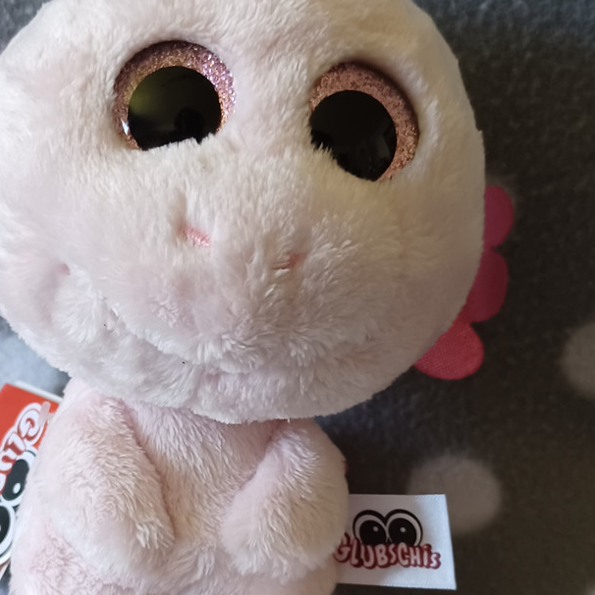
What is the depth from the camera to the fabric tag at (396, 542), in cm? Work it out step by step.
Opposite edges: (335, 556), (453, 556)
Physical span parallel to the image plane: about 2.8 cm
Apparent span = 453 - 335 = 118 px
Focal length: about 730 px
Distance = focal length * physical span / apparent span = 730 * 2.8 / 118 = 17.3 cm
